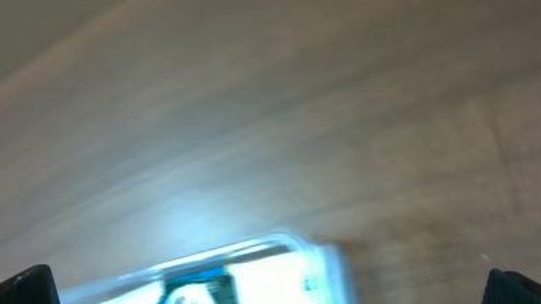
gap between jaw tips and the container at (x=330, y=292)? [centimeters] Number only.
24.6
